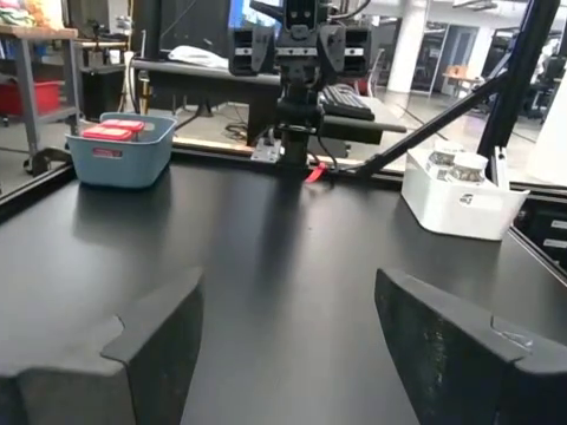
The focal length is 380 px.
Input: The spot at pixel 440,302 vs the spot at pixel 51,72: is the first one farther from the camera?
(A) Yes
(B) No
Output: B
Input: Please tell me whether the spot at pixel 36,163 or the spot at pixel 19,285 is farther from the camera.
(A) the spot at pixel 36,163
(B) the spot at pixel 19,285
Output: A
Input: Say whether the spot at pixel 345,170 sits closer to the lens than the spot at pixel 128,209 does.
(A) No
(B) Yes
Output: A
